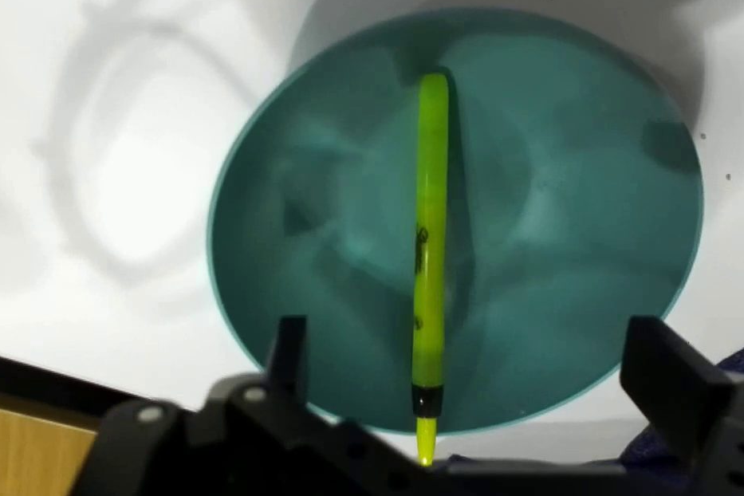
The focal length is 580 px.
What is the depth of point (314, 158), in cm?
23.6
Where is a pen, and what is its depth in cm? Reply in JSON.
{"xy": [432, 128], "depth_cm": 22.4}
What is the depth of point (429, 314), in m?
0.236
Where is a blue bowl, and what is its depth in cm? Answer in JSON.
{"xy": [577, 190], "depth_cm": 25.1}
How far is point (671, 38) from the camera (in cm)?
22.9
